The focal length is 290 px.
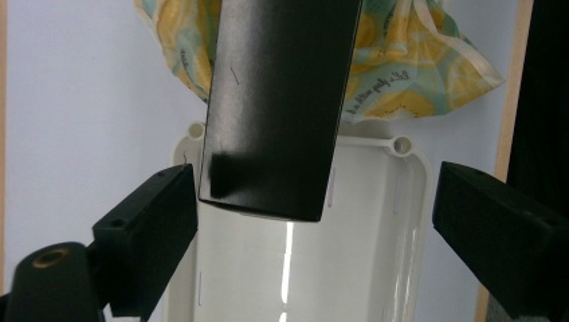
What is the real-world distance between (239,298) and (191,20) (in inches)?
9.49

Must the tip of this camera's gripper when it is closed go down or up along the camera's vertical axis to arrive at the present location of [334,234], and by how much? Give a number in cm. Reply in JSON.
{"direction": "down", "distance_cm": 5.6}

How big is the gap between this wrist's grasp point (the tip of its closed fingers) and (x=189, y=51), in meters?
0.117

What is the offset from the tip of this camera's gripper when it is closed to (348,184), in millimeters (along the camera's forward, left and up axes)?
(136, -45, -12)

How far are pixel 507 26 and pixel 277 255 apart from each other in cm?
26.7

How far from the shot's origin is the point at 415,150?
0.673ft

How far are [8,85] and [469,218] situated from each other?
1.465ft

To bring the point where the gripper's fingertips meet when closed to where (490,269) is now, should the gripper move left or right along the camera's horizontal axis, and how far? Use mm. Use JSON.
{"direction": "right", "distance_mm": 44}

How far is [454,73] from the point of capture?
174 mm

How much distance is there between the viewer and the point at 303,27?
0.339 feet

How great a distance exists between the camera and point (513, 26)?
22.5cm

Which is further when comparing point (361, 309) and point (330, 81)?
point (361, 309)

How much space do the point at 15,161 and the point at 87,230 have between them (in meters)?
0.120

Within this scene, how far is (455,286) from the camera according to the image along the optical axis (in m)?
0.240

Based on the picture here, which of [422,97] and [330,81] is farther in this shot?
[422,97]

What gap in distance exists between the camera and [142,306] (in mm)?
68

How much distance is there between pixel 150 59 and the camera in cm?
28.5

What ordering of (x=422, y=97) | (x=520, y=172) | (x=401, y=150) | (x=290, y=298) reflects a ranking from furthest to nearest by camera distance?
(x=520, y=172)
(x=290, y=298)
(x=401, y=150)
(x=422, y=97)

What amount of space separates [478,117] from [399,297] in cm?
16.1

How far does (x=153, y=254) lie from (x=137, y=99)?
0.262 m

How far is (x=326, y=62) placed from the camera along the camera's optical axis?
0.340 ft

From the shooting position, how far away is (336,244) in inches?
10.04

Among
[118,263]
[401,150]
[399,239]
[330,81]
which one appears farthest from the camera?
[399,239]

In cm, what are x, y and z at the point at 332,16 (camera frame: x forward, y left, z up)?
(10.2, -1.7, 5.1)

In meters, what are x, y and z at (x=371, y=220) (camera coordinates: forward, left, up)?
(0.247, -0.073, -0.051)

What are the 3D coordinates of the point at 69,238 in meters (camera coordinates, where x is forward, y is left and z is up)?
(0.321, 0.239, -0.085)

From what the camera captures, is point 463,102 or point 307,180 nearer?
point 307,180
